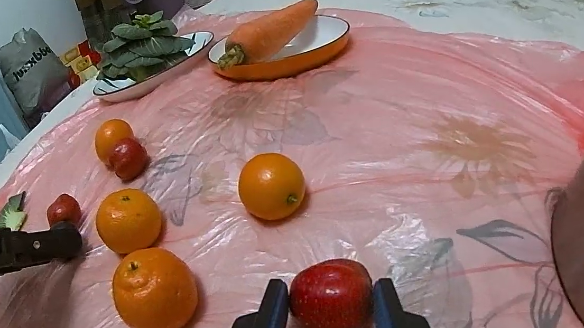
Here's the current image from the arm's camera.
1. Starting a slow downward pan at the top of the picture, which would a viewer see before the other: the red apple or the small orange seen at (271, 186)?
the small orange
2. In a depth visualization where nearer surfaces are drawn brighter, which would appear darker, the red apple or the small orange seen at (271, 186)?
the small orange
